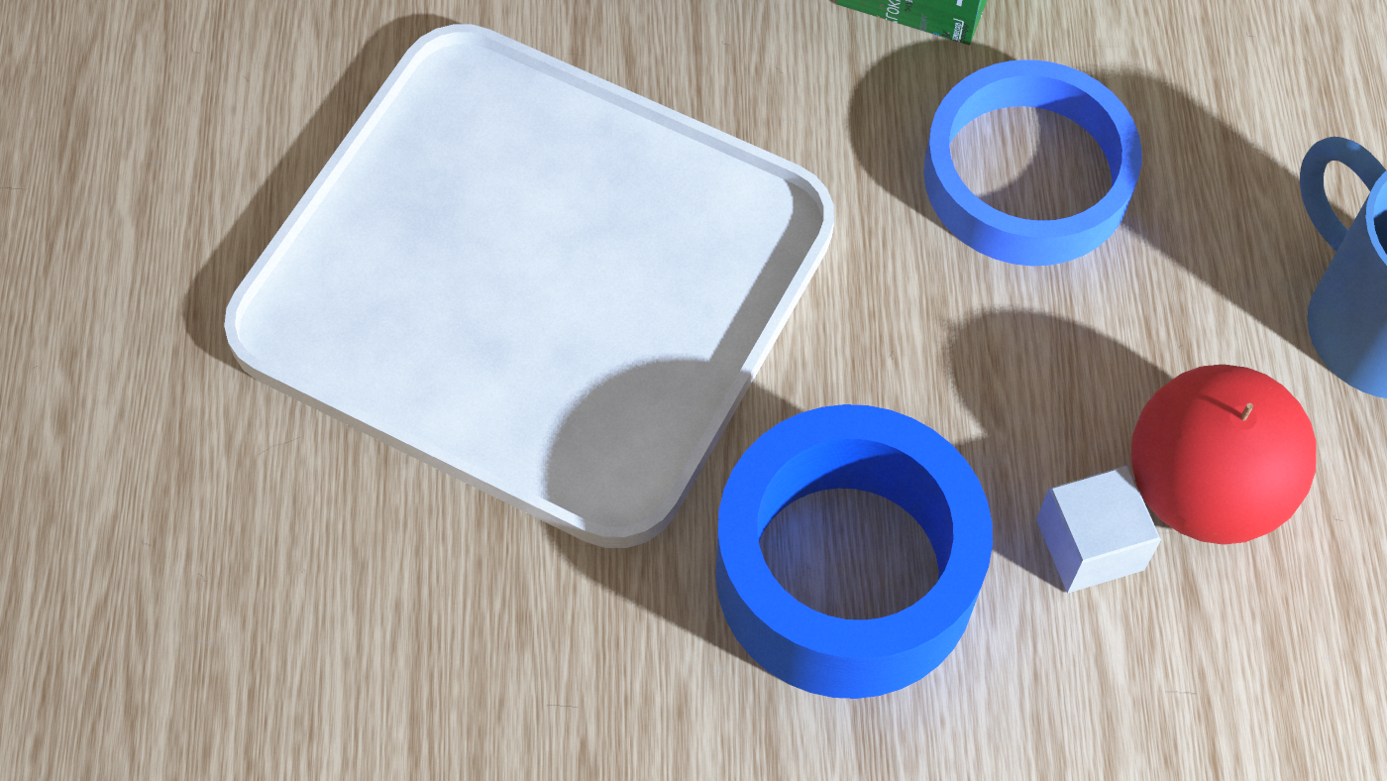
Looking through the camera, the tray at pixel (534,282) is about eighty-nine centimetres away.
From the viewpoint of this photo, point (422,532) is eighty-four centimetres away.
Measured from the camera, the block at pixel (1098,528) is eighty-one centimetres away.
